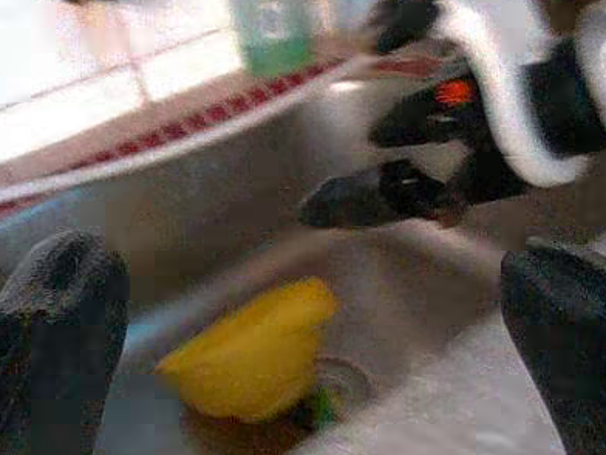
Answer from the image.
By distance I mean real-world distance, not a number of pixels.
Q1. I'd like to know the distance between pixel (211, 0) and pixel (218, 274).
A1. roughly 9.2 inches

Q2. Depth estimate for the bowl, please. Don't guess: give "can't see it" if it isn't shown.
A2. roughly 15.4 inches

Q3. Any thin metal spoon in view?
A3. no

Q4. Does pixel (464, 101) appear closer to the camera than pixel (91, 407) in this picture?
A4. no

